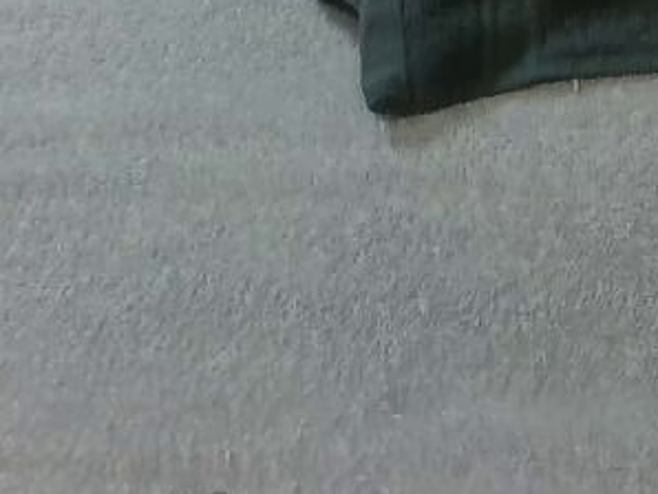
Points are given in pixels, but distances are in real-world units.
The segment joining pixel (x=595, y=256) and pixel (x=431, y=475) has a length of 3.9 inches.
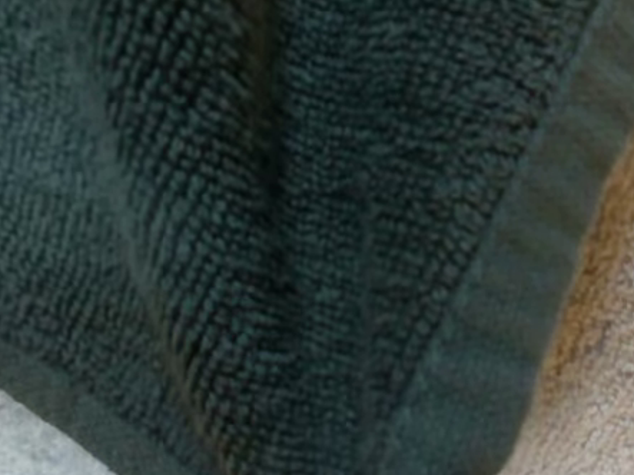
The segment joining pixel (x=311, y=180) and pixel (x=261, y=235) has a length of 0.5 inches.
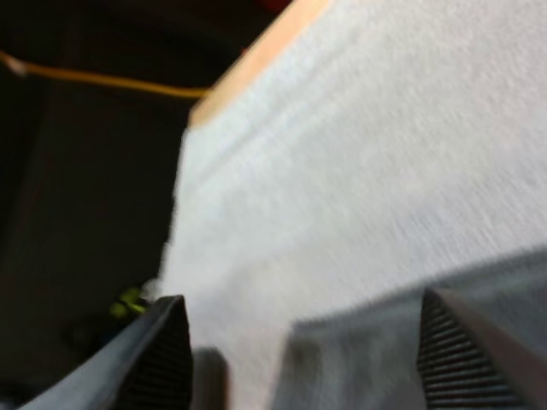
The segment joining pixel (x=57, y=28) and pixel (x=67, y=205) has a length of 12.8 inches.
